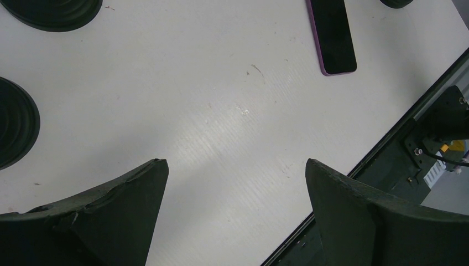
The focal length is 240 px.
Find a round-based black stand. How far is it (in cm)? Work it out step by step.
Location: (20, 121)
Endpoints: (19, 86), (19, 159)
Apparent span = 159 − 86 = 73 px
Actual span ≈ 8.4 cm
Depth = focal length × actual span ÷ apparent span = 240 × 8.4 ÷ 73 = 27.6 cm
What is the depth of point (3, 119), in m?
0.264
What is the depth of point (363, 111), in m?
0.425
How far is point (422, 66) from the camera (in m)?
0.478
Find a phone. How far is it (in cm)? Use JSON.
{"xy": [328, 13], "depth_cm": 40.8}
